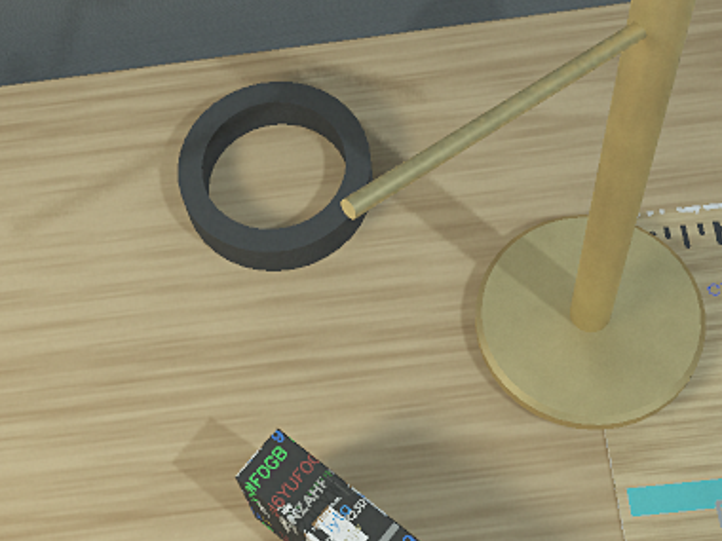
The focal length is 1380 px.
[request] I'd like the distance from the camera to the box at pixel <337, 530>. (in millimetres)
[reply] 591 mm
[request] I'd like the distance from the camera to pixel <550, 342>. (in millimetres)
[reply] 679 mm
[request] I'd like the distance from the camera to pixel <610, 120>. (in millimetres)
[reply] 510 mm
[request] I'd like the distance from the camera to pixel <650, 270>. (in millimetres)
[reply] 692 mm
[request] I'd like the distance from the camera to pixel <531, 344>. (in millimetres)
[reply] 679 mm
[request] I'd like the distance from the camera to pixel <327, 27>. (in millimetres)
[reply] 1271 mm
